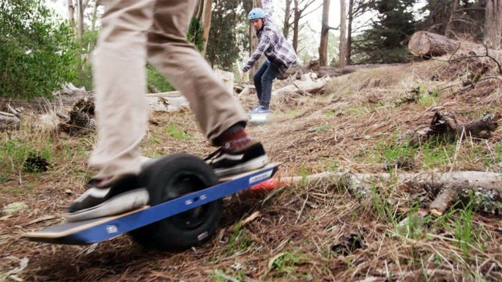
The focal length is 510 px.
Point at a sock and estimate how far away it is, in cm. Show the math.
Pixel: (234, 138)
Edge pixels: (218, 144), (247, 133)
Apparent size = √((247 − 218)² + (144 − 133)²) = 31 px
Actual size ≈ 10.5 cm
Distance = focal length × actual size / apparent size = 510 × 10.5 / 31 = 172.7 cm
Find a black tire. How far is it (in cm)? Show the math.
Pixel: (174, 187)
Edge pixels: (176, 249), (183, 154)
Apparent size = √((183 − 176)² + (249 − 154)²) = 95 px
Actual size ≈ 29.2 cm
Distance = focal length × actual size / apparent size = 510 × 29.2 / 95 = 156.8 cm
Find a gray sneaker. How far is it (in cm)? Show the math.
Pixel: (108, 199)
Edge pixels: (65, 211), (145, 187)
Apparent size = √((145 − 65)² + (211 − 187)²) = 84 px
Actual size ≈ 23.3 cm
Distance = focal length × actual size / apparent size = 510 × 23.3 / 84 = 141.5 cm
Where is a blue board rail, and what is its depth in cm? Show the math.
Pixel: (145, 214)
Edge pixels: (30, 240), (276, 170)
Apparent size = √((276 − 30)² + (240 − 170)²) = 256 px
Actual size ≈ 71.5 cm
Distance = focal length × actual size / apparent size = 510 × 71.5 / 256 = 142.4 cm
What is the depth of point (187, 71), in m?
1.69
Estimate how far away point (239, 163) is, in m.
1.73
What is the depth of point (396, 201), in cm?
154.9
